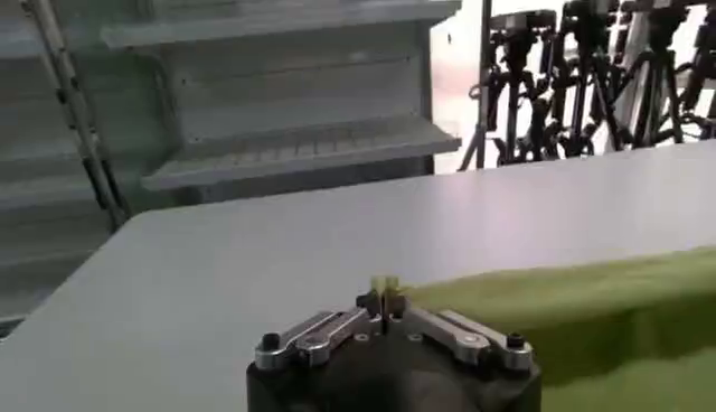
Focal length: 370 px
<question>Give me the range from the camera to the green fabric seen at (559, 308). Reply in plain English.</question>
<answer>From where the picture was taken, the green fabric seen at (559, 308) is about 234 mm away.</answer>
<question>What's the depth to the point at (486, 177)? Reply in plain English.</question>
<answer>The point at (486, 177) appears at a camera distance of 601 mm.</answer>
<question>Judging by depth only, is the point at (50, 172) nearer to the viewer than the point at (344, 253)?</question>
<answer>No.</answer>
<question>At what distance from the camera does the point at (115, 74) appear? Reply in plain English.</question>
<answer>The scene depth at the point at (115, 74) is 954 mm.</answer>
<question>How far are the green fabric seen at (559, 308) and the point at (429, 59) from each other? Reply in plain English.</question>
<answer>The distance of the green fabric seen at (559, 308) from the point at (429, 59) is about 1238 mm.</answer>
